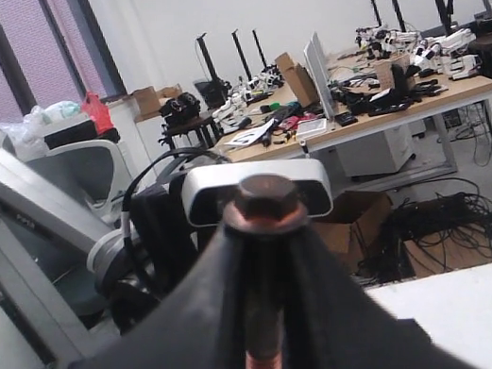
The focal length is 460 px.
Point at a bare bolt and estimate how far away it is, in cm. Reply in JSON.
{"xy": [264, 195], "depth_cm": 10.4}
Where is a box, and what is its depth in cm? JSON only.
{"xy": [348, 231], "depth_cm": 209.1}
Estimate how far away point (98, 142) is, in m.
2.50
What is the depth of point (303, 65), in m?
2.38
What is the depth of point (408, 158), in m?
3.35
